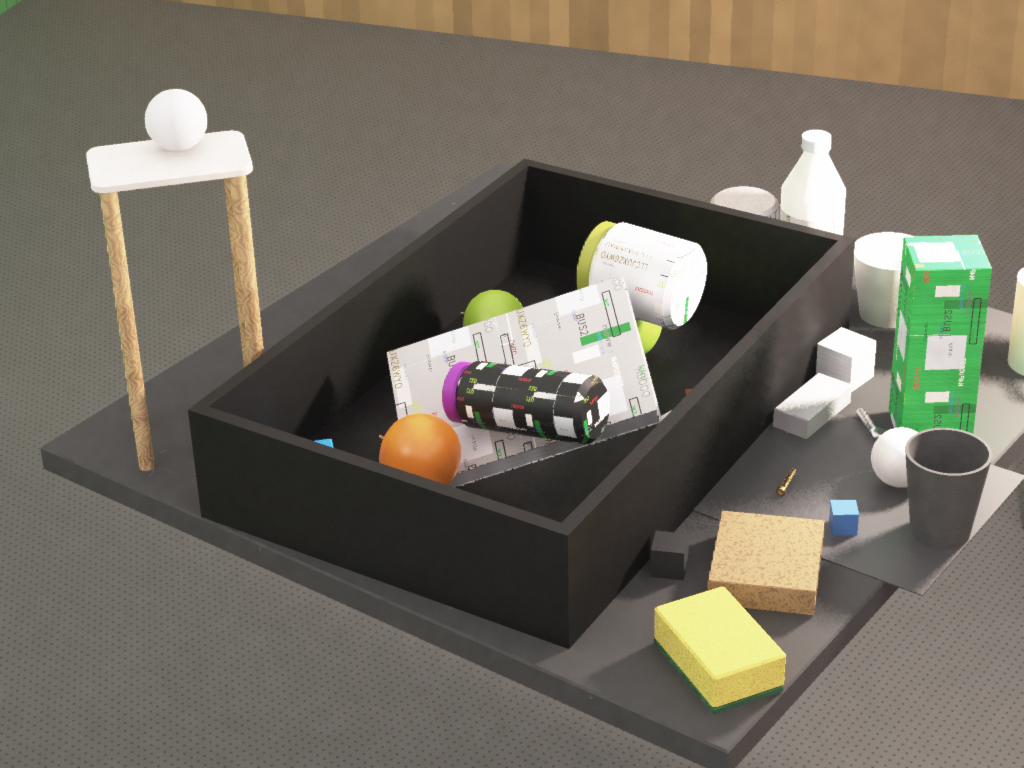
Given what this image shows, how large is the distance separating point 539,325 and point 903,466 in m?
0.373

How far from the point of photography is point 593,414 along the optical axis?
6.149ft

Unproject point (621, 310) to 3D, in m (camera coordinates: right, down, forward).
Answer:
(0.105, -0.071, 1.991)

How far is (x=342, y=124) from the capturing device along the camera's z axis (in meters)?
4.767

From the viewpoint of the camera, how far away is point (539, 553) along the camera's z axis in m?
1.737

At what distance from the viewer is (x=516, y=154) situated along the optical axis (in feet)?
15.121

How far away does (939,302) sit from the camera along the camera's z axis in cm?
193.8

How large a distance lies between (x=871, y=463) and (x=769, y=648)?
354 millimetres

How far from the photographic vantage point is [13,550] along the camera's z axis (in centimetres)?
338.0

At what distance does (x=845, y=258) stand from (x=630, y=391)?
0.335m

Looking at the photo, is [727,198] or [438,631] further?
[727,198]

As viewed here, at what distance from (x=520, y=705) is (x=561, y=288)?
921 mm

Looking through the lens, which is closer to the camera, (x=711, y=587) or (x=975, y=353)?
(x=711, y=587)

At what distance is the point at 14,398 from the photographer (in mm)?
3781

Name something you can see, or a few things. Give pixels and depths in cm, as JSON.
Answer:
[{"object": "jar", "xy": [526, 401], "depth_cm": 187.9}]

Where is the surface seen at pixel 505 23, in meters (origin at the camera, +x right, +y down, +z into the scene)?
(-0.016, -0.898, 5.152)

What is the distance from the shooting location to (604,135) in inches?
184.36

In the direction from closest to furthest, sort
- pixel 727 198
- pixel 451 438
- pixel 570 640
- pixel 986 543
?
pixel 570 640 < pixel 451 438 < pixel 727 198 < pixel 986 543
